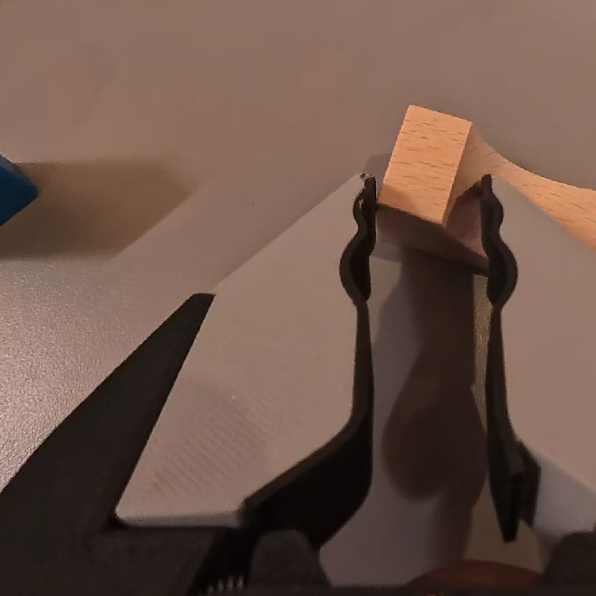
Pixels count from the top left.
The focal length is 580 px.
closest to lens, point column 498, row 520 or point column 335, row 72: Point column 498, row 520.
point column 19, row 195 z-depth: 179 mm.
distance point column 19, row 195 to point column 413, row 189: 110 mm.
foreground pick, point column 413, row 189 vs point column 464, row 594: Point column 464, row 594.
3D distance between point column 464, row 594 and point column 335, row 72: 159 mm.
